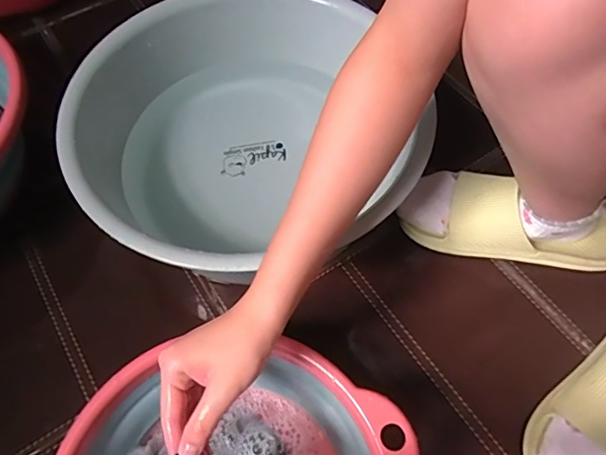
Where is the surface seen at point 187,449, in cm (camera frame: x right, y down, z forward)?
(-7.6, 14.6, 33.1)

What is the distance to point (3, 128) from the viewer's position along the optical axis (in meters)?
0.508

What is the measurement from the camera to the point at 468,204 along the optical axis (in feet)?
1.872

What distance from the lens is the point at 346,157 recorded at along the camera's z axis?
1.144 ft

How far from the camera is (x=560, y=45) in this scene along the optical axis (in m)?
0.244

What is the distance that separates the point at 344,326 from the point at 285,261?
0.628 metres

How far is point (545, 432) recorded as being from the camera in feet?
1.574

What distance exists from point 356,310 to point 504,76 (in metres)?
0.721

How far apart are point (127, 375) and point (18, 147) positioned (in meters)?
0.304

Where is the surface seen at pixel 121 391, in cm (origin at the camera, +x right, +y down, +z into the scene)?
(-15.5, 14.0, 42.6)

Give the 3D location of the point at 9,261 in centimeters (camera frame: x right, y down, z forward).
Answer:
(-38.1, 4.4, 63.7)

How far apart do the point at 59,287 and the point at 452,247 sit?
0.525 m

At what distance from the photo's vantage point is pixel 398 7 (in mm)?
333

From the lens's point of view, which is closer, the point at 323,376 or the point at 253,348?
the point at 253,348

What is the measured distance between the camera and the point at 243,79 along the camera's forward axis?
667 mm

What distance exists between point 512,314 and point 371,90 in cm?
47.1

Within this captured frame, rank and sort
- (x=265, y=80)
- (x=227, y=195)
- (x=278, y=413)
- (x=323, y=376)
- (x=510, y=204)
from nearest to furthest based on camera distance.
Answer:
(x=323, y=376), (x=278, y=413), (x=510, y=204), (x=227, y=195), (x=265, y=80)

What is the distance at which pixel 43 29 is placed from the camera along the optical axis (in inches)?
30.96

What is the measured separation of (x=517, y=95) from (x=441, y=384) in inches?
13.11

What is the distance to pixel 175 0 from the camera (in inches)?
23.57

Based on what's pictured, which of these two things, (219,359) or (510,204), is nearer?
(219,359)

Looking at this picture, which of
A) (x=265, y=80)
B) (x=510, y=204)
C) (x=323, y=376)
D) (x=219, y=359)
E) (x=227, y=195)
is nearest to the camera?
(x=219, y=359)

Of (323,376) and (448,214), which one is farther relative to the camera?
(448,214)
